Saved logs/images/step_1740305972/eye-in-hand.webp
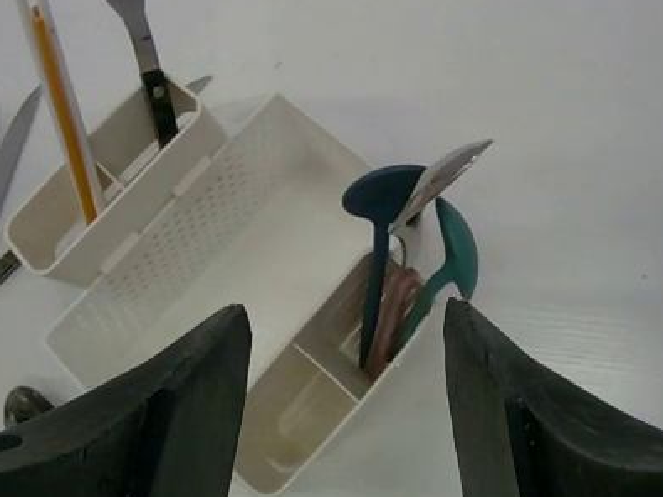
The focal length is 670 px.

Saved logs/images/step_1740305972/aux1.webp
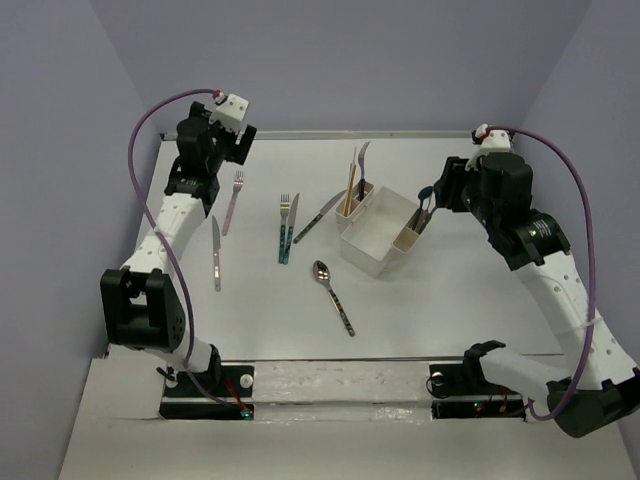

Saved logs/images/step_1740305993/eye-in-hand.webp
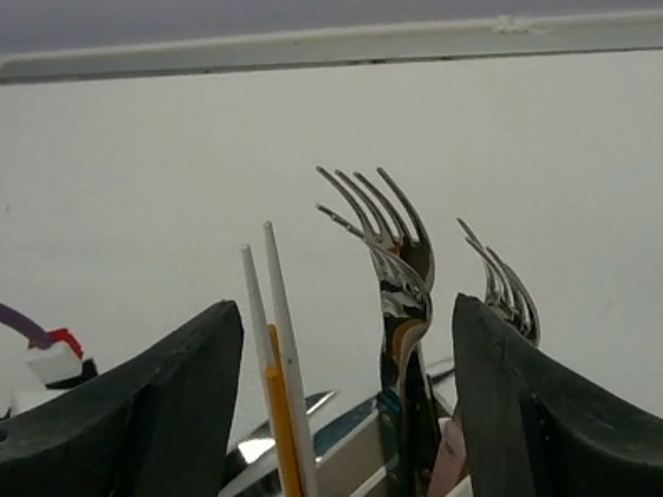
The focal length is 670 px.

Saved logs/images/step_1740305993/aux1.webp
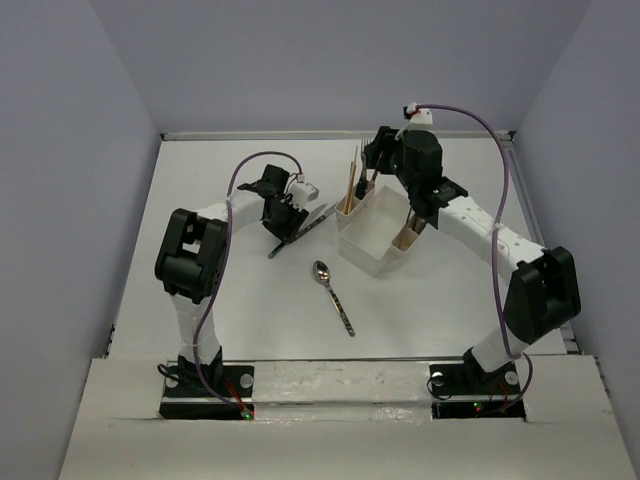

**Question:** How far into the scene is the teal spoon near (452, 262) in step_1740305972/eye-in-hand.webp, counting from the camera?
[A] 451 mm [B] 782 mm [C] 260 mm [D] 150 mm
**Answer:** C

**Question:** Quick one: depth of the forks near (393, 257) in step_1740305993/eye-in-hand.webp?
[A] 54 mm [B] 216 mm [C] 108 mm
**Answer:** B

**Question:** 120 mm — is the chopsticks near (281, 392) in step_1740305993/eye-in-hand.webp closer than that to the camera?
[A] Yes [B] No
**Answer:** B

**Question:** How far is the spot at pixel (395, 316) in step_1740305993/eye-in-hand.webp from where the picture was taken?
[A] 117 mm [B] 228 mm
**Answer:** B

